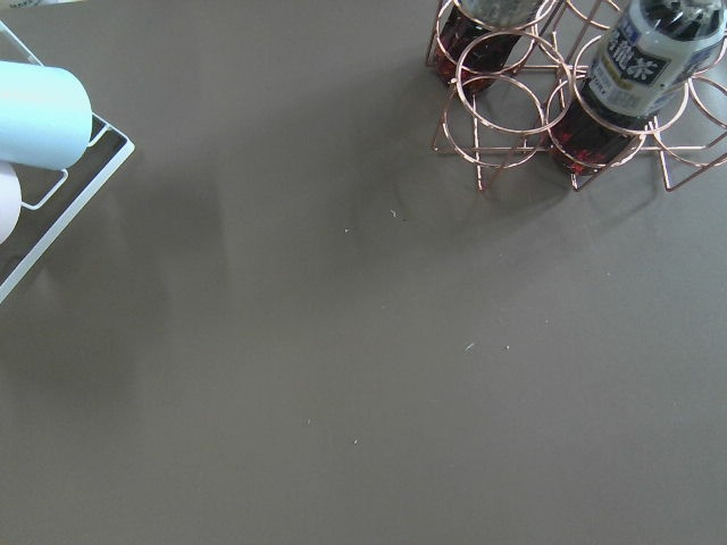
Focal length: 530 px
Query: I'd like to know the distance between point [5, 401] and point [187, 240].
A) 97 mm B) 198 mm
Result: B
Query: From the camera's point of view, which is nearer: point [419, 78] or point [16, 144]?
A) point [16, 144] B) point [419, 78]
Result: A
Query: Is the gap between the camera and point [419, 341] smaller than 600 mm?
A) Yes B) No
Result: A
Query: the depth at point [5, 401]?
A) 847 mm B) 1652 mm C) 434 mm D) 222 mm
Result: C
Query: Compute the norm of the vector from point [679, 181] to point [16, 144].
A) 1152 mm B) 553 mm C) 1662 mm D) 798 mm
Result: B
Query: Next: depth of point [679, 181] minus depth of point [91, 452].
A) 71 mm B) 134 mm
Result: A
